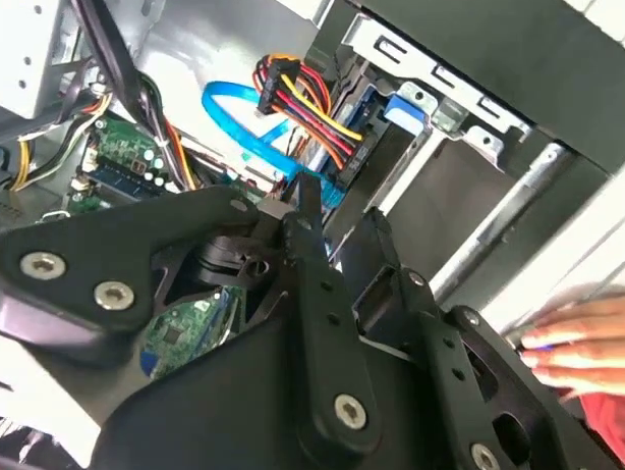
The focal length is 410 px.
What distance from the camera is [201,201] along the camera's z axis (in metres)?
0.103

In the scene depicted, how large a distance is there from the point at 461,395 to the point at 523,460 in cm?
2.5

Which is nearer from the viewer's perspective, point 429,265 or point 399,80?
point 399,80

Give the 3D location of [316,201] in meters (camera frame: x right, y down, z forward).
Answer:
(0.001, -0.012, 0.139)

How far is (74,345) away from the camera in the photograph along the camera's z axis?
0.061 m

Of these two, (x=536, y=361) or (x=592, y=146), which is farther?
(x=536, y=361)

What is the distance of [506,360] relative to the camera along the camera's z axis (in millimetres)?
101

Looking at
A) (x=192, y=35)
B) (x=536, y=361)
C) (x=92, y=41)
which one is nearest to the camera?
(x=92, y=41)

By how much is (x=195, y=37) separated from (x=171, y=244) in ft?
0.878

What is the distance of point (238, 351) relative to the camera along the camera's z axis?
7.2 cm

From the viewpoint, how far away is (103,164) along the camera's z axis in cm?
32.2

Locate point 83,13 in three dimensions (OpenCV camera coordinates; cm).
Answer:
(-10.3, -9.9, 17.9)

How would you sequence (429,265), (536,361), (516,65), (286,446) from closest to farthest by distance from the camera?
(286,446), (516,65), (429,265), (536,361)

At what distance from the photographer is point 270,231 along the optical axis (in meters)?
0.113

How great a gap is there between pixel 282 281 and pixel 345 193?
0.098 meters

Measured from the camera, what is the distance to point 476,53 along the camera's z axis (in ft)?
0.468

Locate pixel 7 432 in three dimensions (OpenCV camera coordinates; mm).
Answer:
(-242, 157, 315)

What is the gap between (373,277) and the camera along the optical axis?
125mm

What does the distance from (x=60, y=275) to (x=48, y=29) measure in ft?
0.447

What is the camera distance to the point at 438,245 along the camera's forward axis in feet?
0.826

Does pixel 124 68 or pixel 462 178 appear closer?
pixel 124 68

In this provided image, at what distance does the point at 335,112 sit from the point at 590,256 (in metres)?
0.313

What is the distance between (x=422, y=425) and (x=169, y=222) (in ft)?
0.217
